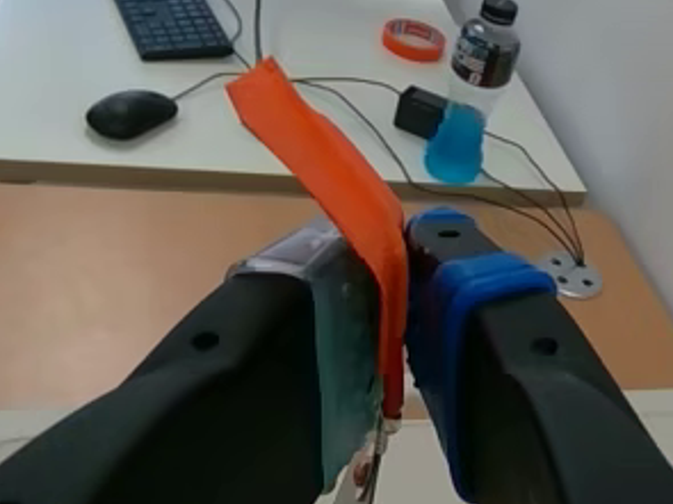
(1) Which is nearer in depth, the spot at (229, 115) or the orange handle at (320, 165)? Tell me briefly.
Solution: The orange handle at (320, 165) sits closer.
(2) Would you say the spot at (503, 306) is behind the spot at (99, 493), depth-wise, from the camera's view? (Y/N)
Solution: Y
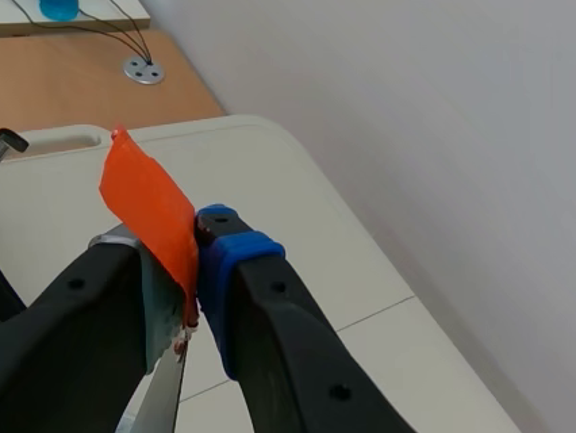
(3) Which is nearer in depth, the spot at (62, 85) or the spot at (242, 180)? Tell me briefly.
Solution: The spot at (242, 180) sits closer.
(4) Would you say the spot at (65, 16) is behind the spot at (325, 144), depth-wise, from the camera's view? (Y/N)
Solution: Y
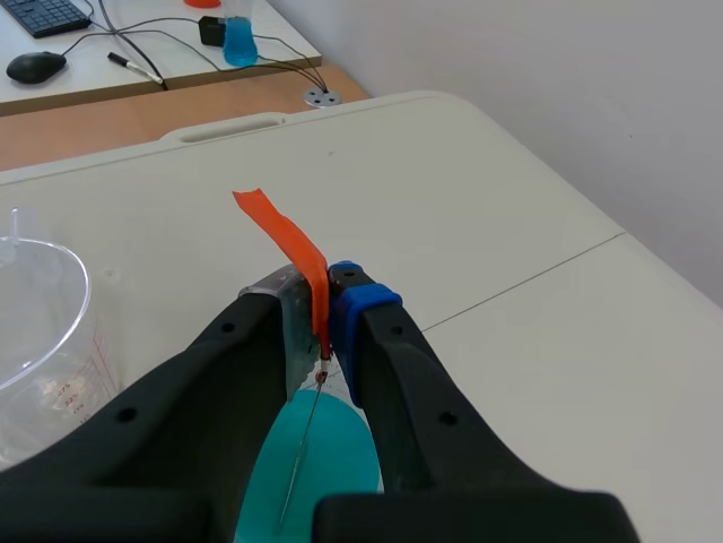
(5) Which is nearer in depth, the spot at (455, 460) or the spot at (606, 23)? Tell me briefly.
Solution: The spot at (455, 460) sits closer.
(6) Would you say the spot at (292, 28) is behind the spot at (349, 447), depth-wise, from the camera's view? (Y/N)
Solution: Y
